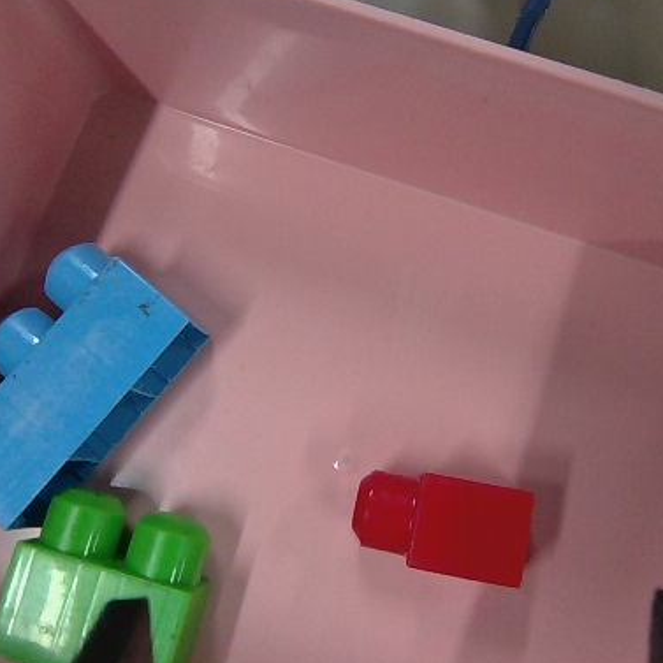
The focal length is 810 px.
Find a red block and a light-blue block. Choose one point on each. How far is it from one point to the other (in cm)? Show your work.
Red block: pixel (459, 528), depth ~ 26.6 cm
Light-blue block: pixel (88, 371), depth ~ 28.3 cm
Gap across the image ~ 13.6 cm
Depth gap = 28.3 - 26.6 = 1.7 cm
Straight-line distance = sqrt(gap across the image**2 + depth gap**2) = sqrt(13.6**2 + 1.7**2) = 13.7 cm
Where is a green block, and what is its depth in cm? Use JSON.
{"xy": [64, 574], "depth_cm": 27.3}
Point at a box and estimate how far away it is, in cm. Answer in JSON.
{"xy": [459, 255], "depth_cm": 31.8}
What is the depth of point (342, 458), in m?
0.306
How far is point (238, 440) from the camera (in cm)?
30.9
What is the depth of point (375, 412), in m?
0.308
